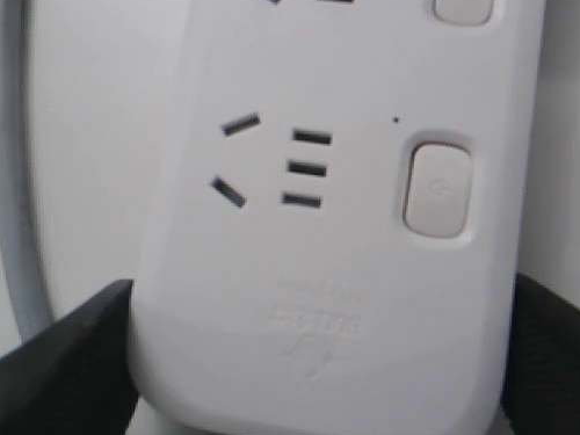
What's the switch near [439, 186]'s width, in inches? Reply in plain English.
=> The switch near [439, 186] is approximately 0.4 inches in width.
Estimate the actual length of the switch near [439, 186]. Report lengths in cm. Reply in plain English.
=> From one end to the other, the switch near [439, 186] is roughly 1.7 centimeters.
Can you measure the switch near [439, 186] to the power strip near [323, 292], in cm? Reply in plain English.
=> Measured in 3D, the distance from the switch near [439, 186] to the power strip near [323, 292] is 2.9 centimeters.
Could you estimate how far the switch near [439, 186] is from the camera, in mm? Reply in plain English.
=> Seen from the camera, the switch near [439, 186] lies at a depth of 104 millimeters.
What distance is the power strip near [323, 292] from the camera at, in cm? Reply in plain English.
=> The distance from the camera to the power strip near [323, 292] is 10.2 centimeters.
